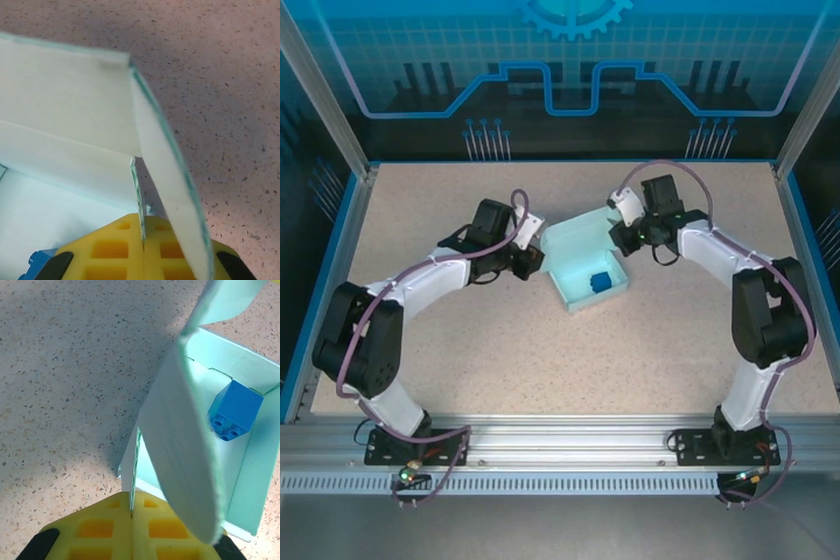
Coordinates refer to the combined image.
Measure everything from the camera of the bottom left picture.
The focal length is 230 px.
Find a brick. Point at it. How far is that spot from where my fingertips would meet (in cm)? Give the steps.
Where the fingertips would meet: at (132, 505), depth ~ 9.3 cm
Brick: at (235, 410), depth ~ 19.5 cm
Forward = object depth - fingertip depth = 19.5 - 9.3 = 10.2 cm
Right of the fingertips ~ 9.0 cm
Down from the fingertips ~ -4.3 cm
Total distance = sqrt(forward**2 + right**2 + down**2) = sqrt(10.2**2 + 9.0**2 + (-4.3)**2) = 14.3 cm
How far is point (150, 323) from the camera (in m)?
0.251
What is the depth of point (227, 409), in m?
0.195
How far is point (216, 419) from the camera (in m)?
0.199
